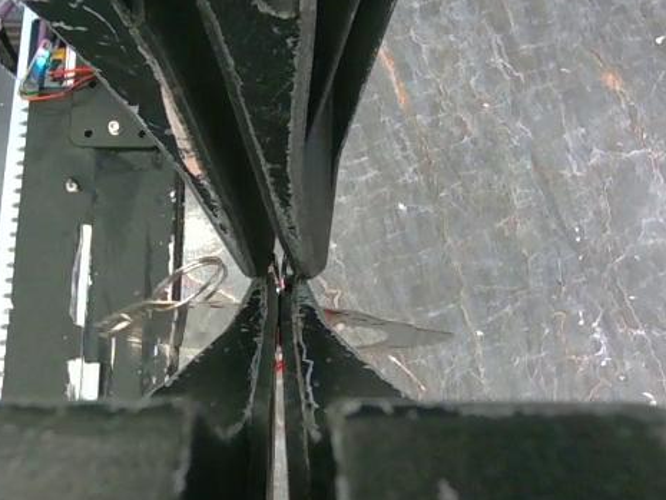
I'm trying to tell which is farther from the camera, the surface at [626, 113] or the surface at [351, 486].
The surface at [626, 113]
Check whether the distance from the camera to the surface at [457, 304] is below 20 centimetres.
Nope
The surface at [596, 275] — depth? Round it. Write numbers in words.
Forty-seven centimetres
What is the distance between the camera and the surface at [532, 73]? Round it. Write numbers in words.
Forty-nine centimetres
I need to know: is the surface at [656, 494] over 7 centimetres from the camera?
Nope
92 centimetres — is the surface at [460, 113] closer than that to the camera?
Yep
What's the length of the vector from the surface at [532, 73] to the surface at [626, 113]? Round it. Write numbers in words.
Eight centimetres
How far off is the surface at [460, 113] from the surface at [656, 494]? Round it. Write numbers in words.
Forty-seven centimetres
